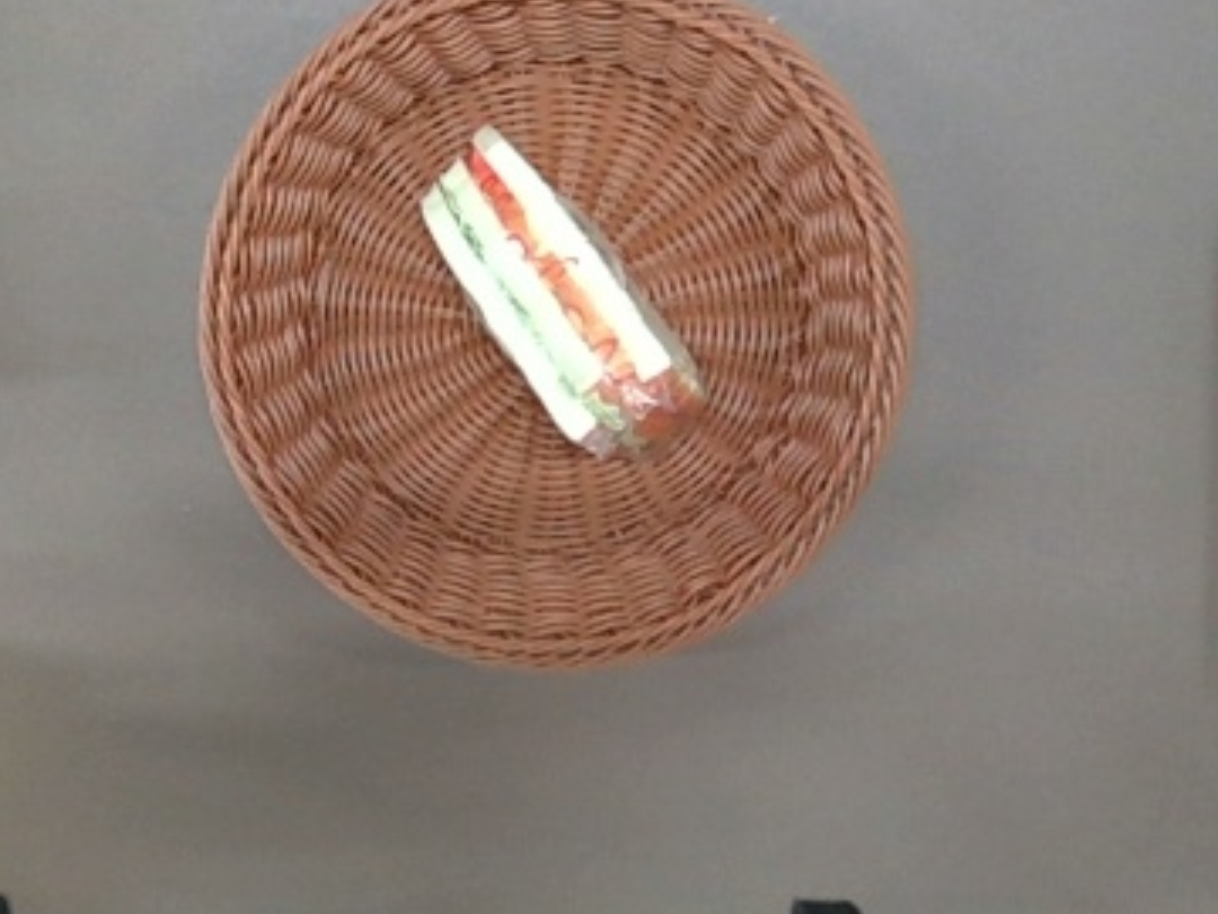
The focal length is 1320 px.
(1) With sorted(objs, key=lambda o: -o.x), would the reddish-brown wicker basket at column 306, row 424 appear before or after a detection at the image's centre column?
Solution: after
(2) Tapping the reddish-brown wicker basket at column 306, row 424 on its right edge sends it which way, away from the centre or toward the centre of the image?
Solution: away from the centre
